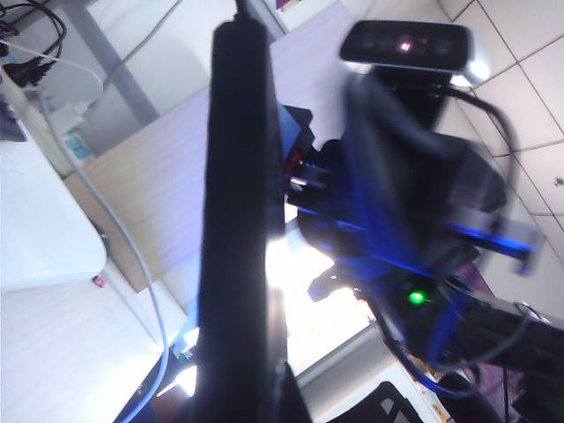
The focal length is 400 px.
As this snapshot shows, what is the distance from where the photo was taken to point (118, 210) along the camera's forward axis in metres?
0.583

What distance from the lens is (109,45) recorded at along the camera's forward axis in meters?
0.699

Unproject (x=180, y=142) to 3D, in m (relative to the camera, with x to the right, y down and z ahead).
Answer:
(-0.161, -0.104, 0.591)

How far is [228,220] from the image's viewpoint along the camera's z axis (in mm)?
77

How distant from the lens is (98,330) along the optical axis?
1.474ft

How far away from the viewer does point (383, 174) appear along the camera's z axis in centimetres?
14.5

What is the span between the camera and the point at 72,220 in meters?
0.418

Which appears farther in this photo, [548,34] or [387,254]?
[548,34]

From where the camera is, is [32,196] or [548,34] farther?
[548,34]

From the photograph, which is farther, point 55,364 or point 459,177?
point 55,364

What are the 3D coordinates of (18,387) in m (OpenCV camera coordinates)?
(-0.209, 0.134, 0.307)

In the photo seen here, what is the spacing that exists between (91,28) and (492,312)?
0.746m

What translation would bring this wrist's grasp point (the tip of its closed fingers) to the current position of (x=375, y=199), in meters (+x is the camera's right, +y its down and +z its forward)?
(0.042, -0.043, 0.056)

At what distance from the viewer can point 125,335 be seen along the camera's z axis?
0.495m

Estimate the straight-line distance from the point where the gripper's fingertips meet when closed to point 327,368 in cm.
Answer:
295.5

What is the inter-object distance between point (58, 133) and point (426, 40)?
54.0 centimetres

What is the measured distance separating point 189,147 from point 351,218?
0.442 meters

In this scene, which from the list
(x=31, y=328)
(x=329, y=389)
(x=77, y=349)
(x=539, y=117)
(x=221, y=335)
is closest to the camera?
(x=221, y=335)

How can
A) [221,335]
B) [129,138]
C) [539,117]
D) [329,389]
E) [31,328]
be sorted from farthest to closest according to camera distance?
[329,389], [539,117], [129,138], [31,328], [221,335]

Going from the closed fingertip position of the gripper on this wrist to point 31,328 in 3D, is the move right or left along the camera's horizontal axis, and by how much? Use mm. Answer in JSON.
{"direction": "left", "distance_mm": 221}

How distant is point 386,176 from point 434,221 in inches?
1.38

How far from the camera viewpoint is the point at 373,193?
15.0 cm

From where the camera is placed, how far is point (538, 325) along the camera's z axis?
33.2 cm

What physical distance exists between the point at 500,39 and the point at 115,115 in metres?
2.555

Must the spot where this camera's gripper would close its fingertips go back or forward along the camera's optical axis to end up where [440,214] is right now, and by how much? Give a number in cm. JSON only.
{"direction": "forward", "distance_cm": 7.1}

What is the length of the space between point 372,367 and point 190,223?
2.564 m

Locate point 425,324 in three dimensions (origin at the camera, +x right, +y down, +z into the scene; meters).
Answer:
(0.091, 0.076, 0.271)
